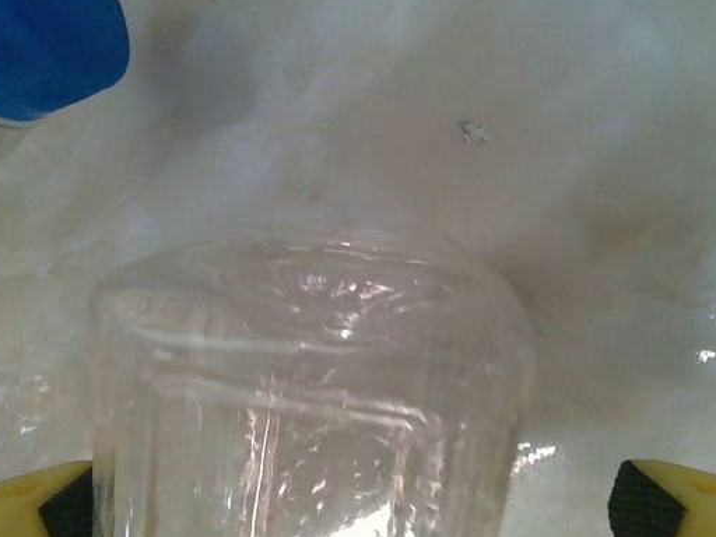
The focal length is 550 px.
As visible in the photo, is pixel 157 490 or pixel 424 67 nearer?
pixel 424 67

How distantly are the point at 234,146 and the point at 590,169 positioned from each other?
70 millimetres

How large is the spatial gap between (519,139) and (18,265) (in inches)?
4.52

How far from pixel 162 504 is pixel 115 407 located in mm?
25

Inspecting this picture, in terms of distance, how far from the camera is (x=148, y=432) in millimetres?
126

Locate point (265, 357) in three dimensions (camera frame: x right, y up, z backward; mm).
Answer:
(-20, -19, -120)

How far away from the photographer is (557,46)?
99 mm

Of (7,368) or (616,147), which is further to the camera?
(7,368)

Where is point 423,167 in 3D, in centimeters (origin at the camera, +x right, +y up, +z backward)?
(1.3, 2.0, -10.7)

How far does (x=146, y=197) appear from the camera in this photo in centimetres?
11.9

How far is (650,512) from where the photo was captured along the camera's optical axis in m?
0.082

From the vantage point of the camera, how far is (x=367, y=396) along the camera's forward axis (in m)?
0.118

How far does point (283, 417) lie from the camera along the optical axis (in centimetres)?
12.2

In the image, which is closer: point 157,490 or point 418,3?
point 418,3

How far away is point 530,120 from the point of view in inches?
4.03

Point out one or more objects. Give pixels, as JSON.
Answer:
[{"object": "clear bottle", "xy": [312, 414]}]

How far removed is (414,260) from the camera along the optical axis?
111 millimetres

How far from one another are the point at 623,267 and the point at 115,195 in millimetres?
106
